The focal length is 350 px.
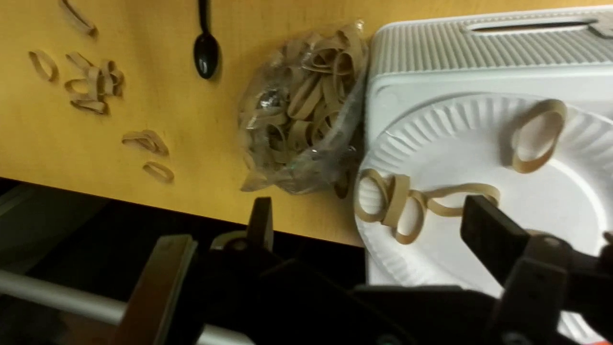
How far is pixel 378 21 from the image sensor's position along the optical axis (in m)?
0.402

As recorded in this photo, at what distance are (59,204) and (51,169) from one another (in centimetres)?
23.9

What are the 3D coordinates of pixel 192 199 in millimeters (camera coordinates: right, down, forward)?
(-200, 48, 622)

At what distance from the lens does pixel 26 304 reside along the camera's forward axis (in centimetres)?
61.3

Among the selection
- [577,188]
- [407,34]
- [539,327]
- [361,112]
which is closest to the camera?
[539,327]

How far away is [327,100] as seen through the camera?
32.9cm

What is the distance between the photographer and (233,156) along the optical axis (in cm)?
55.4

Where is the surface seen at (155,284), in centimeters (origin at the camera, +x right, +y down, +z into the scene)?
(-4.1, 3.0, 9.5)

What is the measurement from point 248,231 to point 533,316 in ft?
0.285

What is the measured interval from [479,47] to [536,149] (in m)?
0.104

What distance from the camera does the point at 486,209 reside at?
0.473 feet

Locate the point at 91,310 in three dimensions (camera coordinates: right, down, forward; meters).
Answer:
(-0.323, 0.208, 0.530)

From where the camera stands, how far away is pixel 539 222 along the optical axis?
274 mm

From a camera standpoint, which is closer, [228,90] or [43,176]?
[228,90]

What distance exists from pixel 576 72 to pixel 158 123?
528 millimetres

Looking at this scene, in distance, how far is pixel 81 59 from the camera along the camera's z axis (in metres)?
0.531

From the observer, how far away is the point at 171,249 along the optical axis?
11.0 centimetres

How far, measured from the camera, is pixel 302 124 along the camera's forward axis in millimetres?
336

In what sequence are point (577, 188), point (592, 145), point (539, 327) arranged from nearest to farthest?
point (539, 327) < point (592, 145) < point (577, 188)

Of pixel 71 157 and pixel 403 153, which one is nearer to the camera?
pixel 403 153

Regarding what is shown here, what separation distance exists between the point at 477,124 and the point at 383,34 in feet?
0.566

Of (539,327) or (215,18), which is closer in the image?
(539,327)

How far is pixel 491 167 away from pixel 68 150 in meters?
0.689
